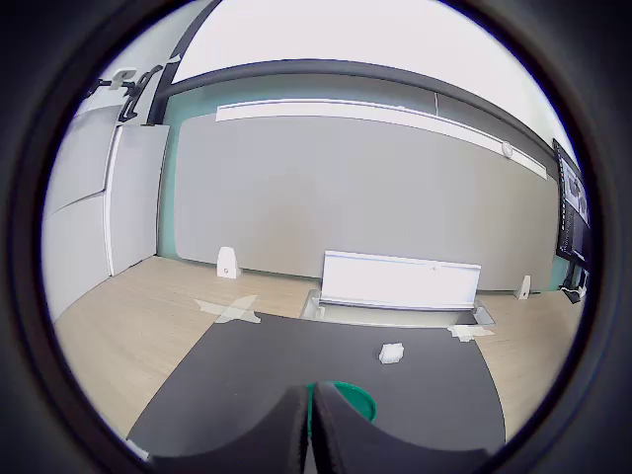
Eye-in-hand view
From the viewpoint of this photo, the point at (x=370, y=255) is 49 cm away.
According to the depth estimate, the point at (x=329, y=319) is 47 cm from the camera.
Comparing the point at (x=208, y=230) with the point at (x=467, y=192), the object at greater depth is the point at (x=208, y=230).
